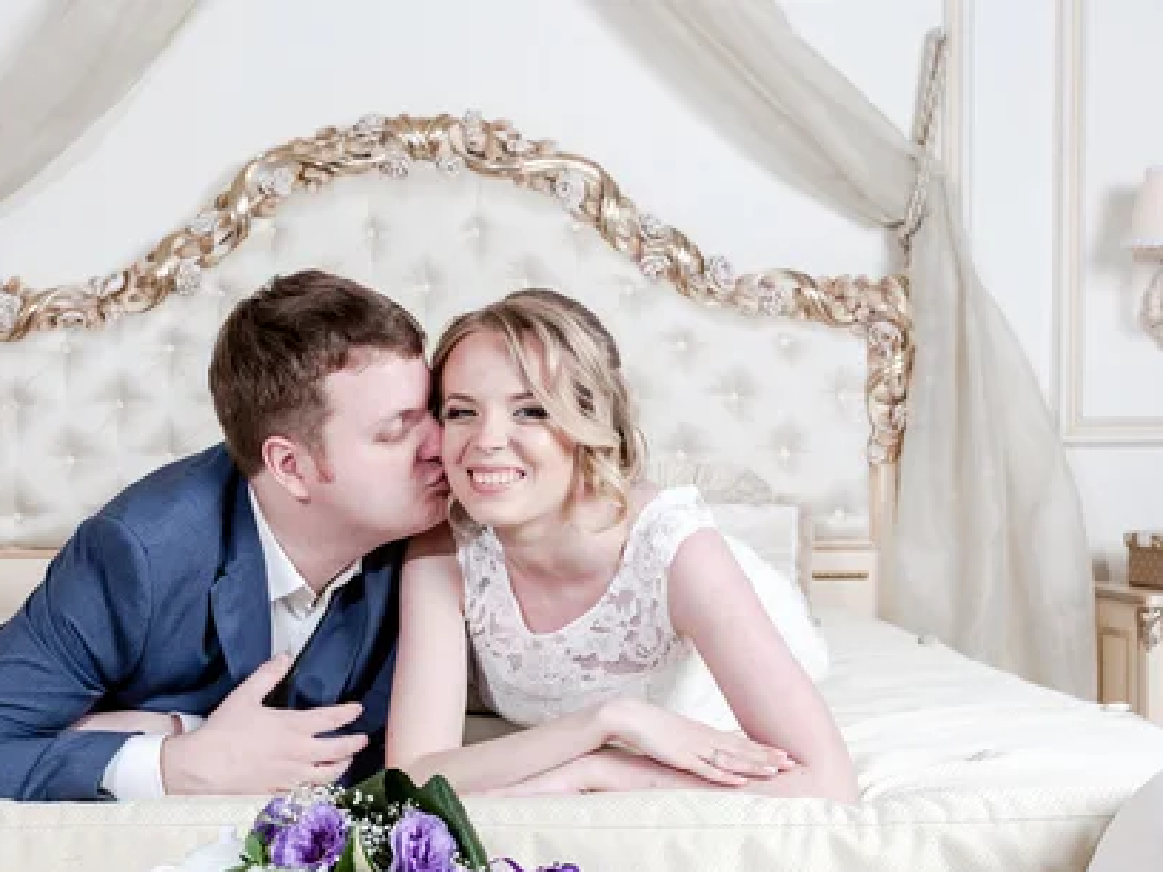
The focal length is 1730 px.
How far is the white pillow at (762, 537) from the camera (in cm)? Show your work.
Edge pixels: (711, 506), (807, 579)
True span ≈ 27.0 cm
Span in pixels = √((807 - 711)² + (579 - 506)²) = 121 px
Distance from the camera = focal length × true span / span in pixels = 1730 × 27.0 / 121 = 386.0 cm
